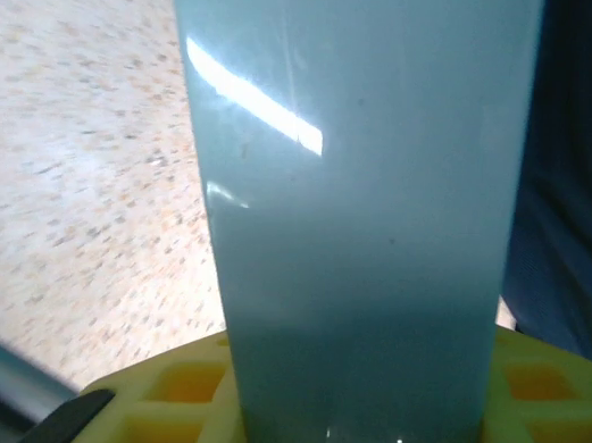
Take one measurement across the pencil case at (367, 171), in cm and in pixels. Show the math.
True size ~ 3.7 cm
Edges: (200, 171), (518, 171)
Size in the image = 518 - 200 = 318 px
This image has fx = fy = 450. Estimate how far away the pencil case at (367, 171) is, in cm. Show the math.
Distance from the camera = focal length * true size / size in the image = 450 * 3.7 / 318 = 5.2 cm
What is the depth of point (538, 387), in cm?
6.4
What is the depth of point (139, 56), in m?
0.224
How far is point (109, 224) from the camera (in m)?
0.236
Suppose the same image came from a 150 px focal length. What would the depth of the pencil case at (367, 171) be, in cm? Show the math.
Distance from the camera = focal length * true size / size in the image = 150 * 3.7 / 318 = 1.7 cm
